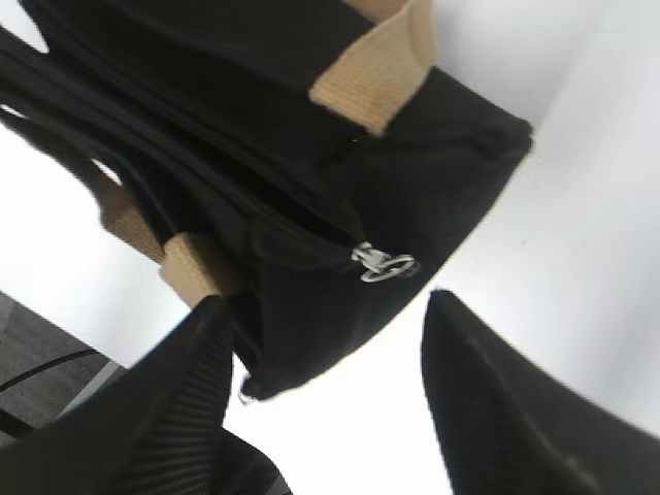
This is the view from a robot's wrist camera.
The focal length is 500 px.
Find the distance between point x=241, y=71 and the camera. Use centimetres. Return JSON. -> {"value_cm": 19.2}
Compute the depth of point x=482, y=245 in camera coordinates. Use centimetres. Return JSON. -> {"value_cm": 31.7}
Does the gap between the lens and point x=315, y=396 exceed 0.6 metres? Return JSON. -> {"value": false}
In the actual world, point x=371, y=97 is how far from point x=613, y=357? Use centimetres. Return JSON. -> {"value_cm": 23.6}
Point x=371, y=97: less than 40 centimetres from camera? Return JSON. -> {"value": true}
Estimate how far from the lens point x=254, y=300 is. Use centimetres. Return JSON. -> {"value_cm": 22.6}
